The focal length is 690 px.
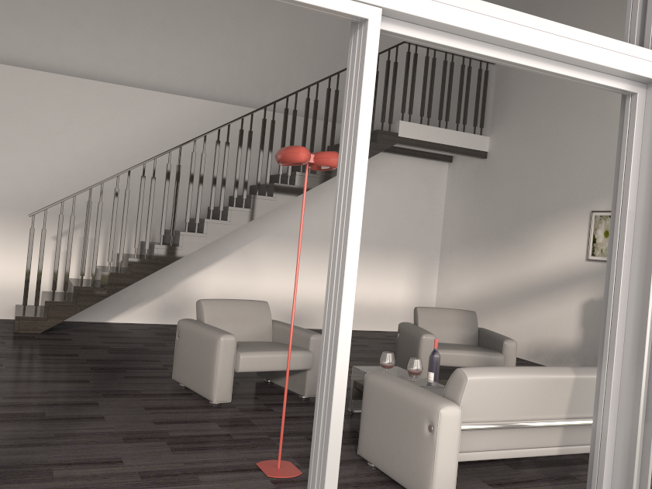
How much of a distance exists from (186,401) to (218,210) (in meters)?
3.91

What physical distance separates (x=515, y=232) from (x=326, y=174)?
266cm

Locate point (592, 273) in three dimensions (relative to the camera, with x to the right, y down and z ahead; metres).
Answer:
(3.08, 0.33, 7.85)

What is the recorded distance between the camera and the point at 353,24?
274cm

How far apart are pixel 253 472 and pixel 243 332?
6.99ft

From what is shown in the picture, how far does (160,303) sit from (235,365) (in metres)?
4.18

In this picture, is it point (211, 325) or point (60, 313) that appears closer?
point (211, 325)

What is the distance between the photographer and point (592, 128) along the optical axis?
802 centimetres

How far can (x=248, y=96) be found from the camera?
411 inches

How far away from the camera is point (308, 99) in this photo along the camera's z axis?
870cm

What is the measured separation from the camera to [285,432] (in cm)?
460

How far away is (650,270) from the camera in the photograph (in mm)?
3240

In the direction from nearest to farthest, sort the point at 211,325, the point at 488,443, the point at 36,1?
the point at 488,443 → the point at 211,325 → the point at 36,1

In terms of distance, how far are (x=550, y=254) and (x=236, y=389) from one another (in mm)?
4627

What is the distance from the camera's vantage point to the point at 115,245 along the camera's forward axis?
8.80 metres

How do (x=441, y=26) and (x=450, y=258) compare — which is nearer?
(x=441, y=26)

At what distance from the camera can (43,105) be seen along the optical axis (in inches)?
330

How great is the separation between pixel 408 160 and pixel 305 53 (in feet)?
7.74

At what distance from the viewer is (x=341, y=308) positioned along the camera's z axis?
8.64ft

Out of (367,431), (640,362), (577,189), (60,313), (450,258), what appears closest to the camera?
(640,362)

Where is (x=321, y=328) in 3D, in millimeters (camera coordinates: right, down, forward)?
(-65, 1214, 9996)

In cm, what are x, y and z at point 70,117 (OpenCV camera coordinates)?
(-314, -156, 851)

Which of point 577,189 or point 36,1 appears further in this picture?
point 36,1
